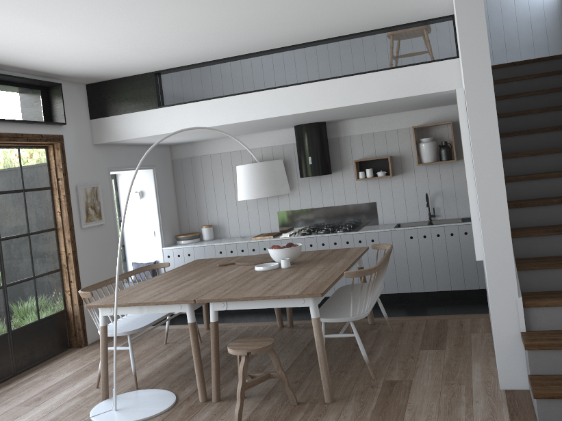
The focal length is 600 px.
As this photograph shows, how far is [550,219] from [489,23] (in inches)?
138

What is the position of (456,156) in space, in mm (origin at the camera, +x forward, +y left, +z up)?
(7509, -2167, 667)

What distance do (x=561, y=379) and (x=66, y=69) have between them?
4958mm

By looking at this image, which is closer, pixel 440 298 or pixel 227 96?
pixel 227 96

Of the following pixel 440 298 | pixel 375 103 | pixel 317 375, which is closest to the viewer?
pixel 317 375

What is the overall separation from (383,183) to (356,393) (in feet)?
13.0

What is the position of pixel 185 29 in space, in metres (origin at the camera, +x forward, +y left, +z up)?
(4.86, 0.79, 1.49)

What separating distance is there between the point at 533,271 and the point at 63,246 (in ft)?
14.9

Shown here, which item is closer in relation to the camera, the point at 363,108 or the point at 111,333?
the point at 111,333

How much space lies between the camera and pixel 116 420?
423cm

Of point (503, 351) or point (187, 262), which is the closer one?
point (503, 351)

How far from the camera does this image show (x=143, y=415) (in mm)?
4263

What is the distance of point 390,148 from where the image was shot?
773cm

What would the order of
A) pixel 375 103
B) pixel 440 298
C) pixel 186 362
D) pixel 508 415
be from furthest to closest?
pixel 440 298 > pixel 375 103 > pixel 186 362 > pixel 508 415

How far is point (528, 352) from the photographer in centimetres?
375

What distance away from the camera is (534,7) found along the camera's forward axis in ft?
23.3

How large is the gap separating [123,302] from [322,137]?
3879mm

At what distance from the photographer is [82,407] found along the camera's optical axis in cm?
460

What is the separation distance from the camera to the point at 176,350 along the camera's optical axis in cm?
587

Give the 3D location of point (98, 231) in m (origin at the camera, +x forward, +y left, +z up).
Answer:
(6.79, 2.06, -0.23)

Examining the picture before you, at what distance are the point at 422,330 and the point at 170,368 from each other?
7.47ft

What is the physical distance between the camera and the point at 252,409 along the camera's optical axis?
4193mm

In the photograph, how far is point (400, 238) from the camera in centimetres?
724
